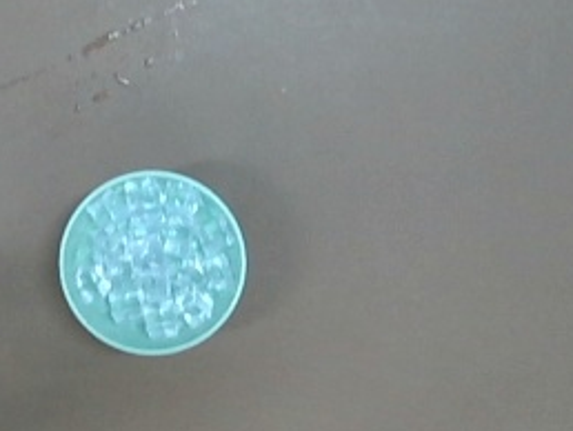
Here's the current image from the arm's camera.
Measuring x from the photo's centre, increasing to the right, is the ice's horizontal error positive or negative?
negative
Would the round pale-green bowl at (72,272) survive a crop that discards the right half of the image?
yes
